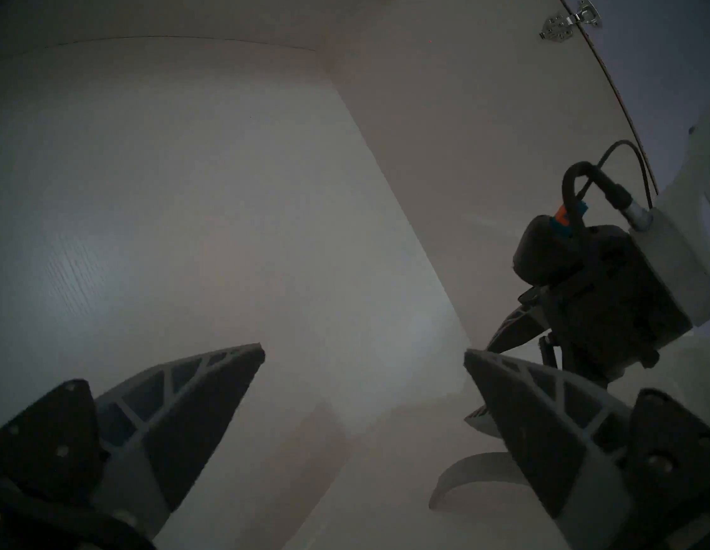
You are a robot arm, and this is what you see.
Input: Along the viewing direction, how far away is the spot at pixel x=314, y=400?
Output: I'd estimate 18.7 in.
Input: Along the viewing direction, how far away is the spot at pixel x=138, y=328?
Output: I'd estimate 13.4 in.
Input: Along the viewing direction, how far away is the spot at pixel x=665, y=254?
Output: I'd estimate 5.3 in.
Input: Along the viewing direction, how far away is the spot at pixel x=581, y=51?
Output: I'd estimate 17.2 in.
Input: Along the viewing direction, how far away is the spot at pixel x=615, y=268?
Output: I'd estimate 6.4 in.
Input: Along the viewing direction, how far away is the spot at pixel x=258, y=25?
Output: I'd estimate 21.7 in.
